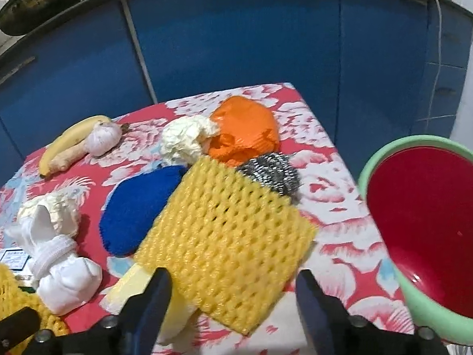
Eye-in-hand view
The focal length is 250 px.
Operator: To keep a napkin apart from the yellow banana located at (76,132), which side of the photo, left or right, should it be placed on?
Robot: Right
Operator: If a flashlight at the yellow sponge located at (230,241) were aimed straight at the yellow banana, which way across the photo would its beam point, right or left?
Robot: Left
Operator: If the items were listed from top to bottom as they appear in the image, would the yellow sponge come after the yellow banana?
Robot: Yes
